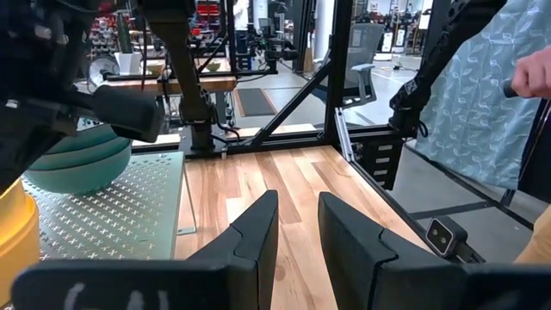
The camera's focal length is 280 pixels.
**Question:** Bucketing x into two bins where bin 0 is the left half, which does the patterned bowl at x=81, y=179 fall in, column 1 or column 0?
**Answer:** column 0

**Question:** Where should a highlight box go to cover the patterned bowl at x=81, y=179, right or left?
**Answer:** left

